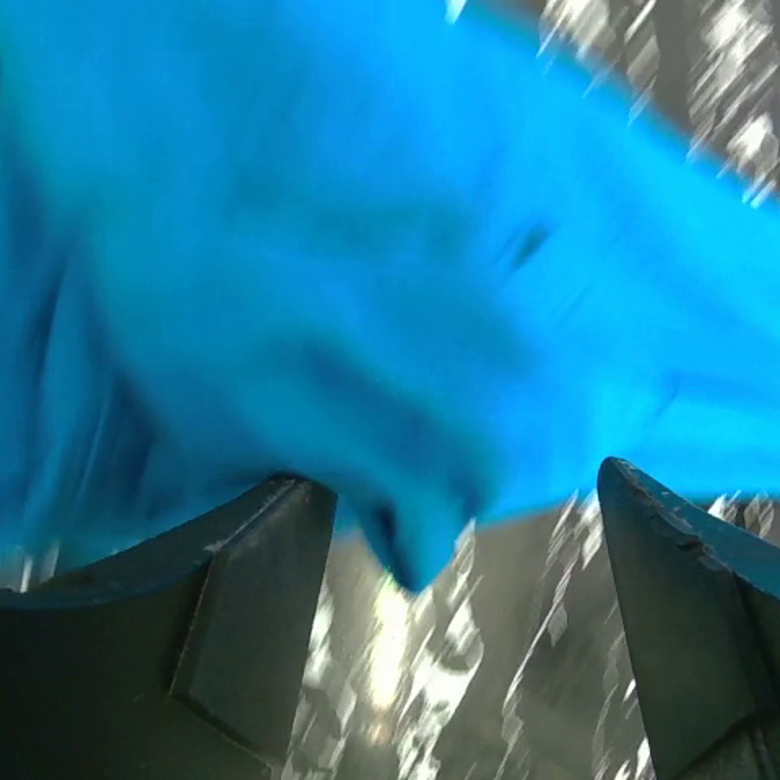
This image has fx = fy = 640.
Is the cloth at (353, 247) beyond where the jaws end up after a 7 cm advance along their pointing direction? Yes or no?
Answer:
No
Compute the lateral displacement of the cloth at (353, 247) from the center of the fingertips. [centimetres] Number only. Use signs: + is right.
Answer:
-2.9
